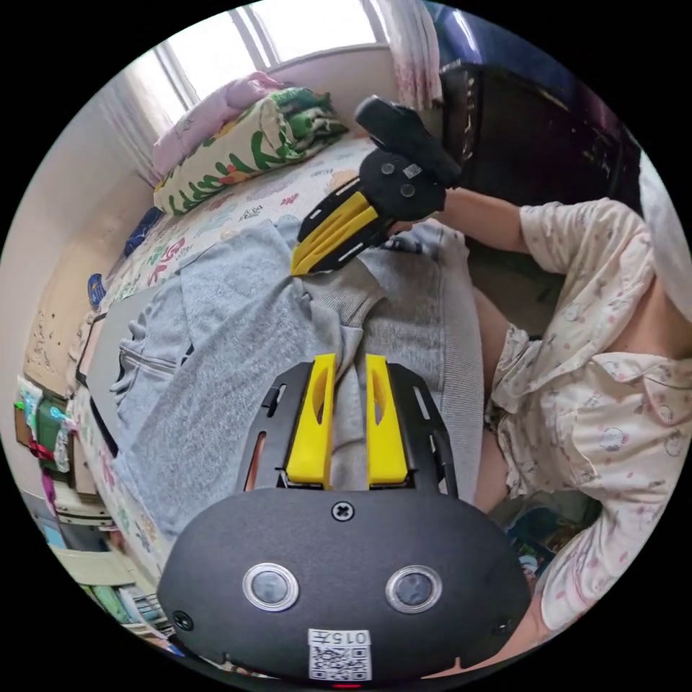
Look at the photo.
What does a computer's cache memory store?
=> Frequently used data, for quick access.
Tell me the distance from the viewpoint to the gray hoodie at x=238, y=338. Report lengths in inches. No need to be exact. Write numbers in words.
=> Fourteen inches
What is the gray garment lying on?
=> A bed with a floral sheet.
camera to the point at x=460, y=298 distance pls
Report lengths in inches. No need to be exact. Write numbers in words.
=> Thirteen inches
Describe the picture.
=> A person in patterned pajamas uses black and yellow handheld grippers on a gray garment spread over a bed, with folded bedding near a bright window.
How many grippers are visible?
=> There are two grippers visible.
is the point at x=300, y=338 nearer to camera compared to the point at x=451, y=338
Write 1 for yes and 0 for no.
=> 0
